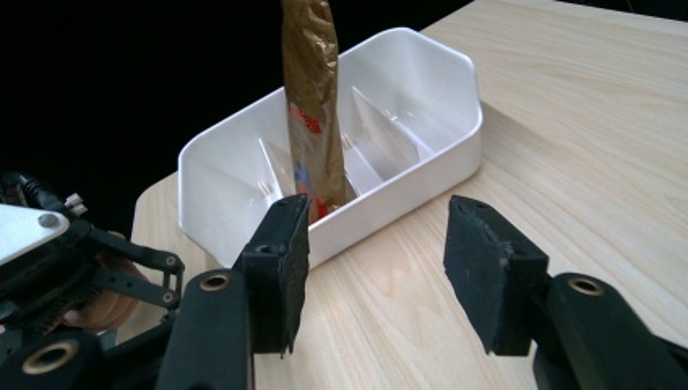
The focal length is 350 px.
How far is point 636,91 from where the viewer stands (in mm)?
295

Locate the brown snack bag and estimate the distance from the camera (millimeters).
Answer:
[313,104], 235 millimeters

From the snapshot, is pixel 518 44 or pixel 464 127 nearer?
pixel 464 127

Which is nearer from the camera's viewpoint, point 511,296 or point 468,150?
point 511,296

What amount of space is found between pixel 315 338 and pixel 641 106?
0.315 m

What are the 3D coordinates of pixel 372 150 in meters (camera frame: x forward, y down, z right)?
(0.360, -0.045, 0.029)

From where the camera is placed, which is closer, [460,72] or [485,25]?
[460,72]

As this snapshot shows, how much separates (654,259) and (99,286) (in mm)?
326

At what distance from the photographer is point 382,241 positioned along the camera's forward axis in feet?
0.941

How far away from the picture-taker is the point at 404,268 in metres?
0.261

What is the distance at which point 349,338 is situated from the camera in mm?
240

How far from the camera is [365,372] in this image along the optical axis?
221mm

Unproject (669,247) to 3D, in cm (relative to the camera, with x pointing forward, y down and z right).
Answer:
(20.6, 3.1, 19.2)

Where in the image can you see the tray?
[455, 138]

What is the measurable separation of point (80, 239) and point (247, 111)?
0.174 metres

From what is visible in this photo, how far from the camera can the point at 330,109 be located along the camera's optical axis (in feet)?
0.741

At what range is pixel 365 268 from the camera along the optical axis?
27.4 centimetres

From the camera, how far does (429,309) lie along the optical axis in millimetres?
234

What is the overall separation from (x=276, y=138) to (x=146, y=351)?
30.3 cm
